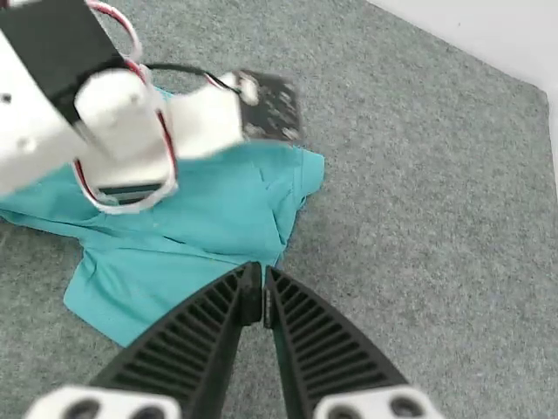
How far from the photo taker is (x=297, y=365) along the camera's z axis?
0.09 metres

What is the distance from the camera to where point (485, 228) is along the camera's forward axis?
0.46 meters

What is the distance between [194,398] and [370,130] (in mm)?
389

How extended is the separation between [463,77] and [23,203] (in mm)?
507

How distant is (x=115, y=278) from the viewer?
0.950 feet

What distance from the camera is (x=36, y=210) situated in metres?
0.27

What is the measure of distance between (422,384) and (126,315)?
0.27 m

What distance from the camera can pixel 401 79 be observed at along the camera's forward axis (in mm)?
471

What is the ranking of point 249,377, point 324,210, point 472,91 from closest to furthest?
point 249,377 < point 324,210 < point 472,91

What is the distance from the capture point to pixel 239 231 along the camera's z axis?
32.4 cm

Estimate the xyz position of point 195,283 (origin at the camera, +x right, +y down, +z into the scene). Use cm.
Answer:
(-7.3, 5.8, 31.1)

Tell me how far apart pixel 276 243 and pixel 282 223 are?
2.1 cm

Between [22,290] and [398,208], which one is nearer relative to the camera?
[22,290]

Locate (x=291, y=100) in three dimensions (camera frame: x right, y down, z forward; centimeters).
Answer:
(0.2, -5.8, 21.0)

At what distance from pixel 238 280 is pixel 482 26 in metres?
0.52

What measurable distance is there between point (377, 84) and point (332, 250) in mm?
211

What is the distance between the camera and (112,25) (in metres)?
0.35

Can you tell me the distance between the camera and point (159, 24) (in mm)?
367

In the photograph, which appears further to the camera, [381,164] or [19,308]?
[381,164]

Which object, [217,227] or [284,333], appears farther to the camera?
[217,227]

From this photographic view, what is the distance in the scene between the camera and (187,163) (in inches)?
12.75

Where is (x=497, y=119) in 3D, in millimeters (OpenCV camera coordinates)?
(275, -119, 518)

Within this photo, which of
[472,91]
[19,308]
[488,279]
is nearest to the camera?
[19,308]
